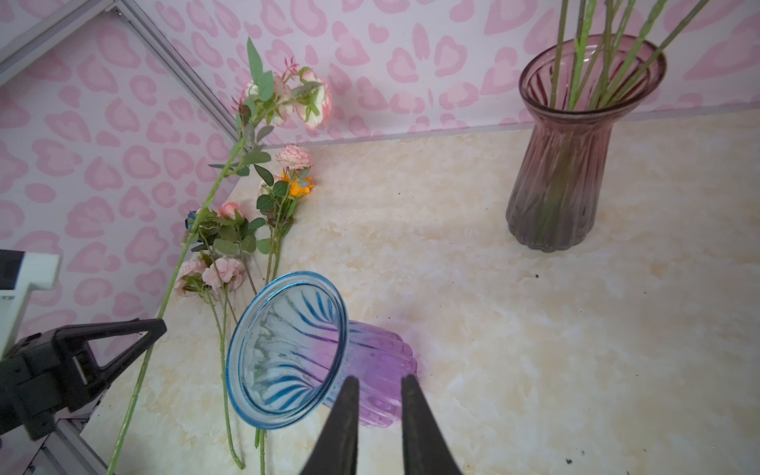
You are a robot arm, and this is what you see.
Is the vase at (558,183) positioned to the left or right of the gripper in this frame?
In the photo, the vase at (558,183) is found to the right of the gripper.

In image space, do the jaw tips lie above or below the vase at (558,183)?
The jaw tips appear below the vase at (558,183) in the shot.

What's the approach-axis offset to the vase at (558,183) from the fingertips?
Looking down the gripper's axis, the fingertips are behind the vase at (558,183) by 21.3 centimetres.

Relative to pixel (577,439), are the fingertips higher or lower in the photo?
The fingertips are higher in the photo.

